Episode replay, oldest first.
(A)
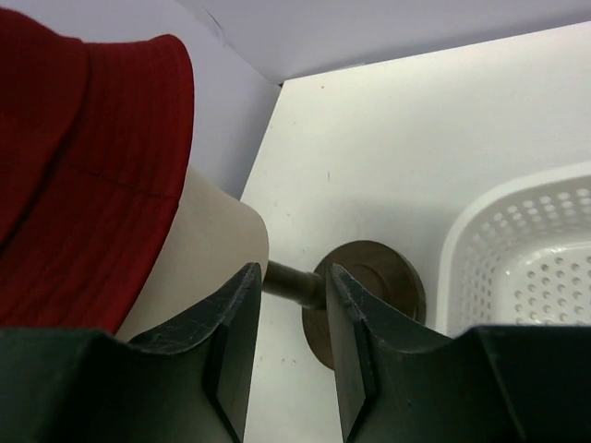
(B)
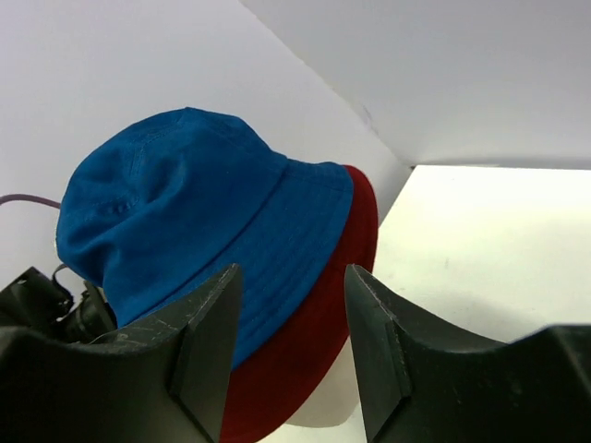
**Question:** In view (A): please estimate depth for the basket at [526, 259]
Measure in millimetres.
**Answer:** 323 millimeters

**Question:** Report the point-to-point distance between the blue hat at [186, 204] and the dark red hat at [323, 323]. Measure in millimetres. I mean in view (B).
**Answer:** 105 millimeters

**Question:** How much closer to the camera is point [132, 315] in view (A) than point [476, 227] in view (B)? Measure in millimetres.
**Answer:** 404 millimeters

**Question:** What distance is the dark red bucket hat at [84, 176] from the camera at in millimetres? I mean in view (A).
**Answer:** 154 millimeters

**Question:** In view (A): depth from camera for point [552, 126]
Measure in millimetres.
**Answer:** 351 millimeters

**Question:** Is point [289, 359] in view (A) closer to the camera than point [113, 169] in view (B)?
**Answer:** no

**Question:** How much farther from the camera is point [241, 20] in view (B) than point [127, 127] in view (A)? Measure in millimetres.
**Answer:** 435 millimeters

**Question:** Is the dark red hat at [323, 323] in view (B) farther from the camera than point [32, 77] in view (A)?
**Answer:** yes

